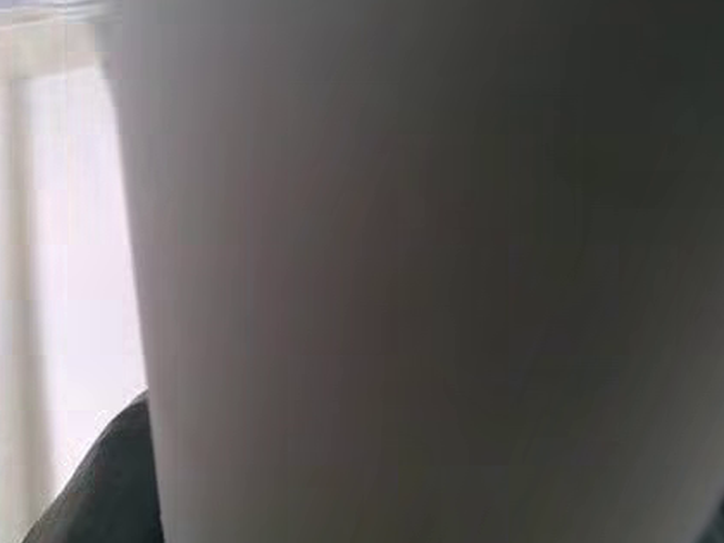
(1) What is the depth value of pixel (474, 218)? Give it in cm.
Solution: From where the picture was taken, pixel (474, 218) is about 5.0 cm away.
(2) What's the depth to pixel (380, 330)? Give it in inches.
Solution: The range from the camera to pixel (380, 330) is 2.1 in.
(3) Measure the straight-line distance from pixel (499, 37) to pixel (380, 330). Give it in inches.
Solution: A string stretched from pixel (499, 37) to pixel (380, 330) would measure 0.8 in.
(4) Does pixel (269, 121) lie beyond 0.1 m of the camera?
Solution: No.
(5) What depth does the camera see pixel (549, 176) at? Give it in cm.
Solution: The camera sees pixel (549, 176) at a depth of 4.9 cm.
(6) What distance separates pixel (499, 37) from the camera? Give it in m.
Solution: Pixel (499, 37) appears at a camera distance of 0.047 m.
